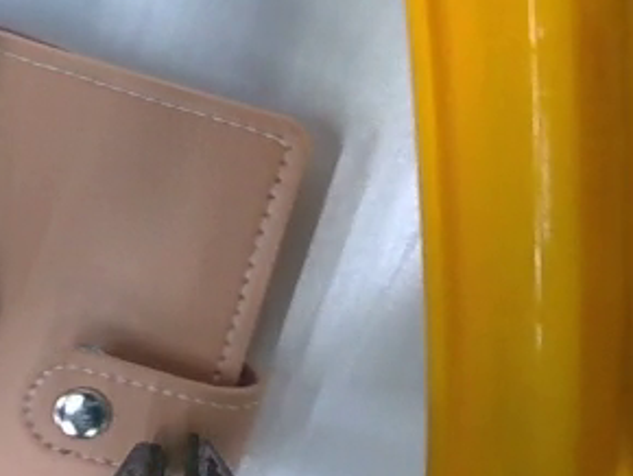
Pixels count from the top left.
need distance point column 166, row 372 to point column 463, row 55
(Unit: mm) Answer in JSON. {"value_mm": 74}
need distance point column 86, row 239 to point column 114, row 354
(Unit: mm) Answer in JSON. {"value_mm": 22}
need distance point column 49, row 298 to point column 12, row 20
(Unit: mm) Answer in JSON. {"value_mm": 60}
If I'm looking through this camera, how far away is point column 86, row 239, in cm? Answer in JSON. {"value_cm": 15.1}
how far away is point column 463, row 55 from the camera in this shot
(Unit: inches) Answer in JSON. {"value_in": 4.4}
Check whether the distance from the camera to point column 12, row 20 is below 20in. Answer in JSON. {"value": true}
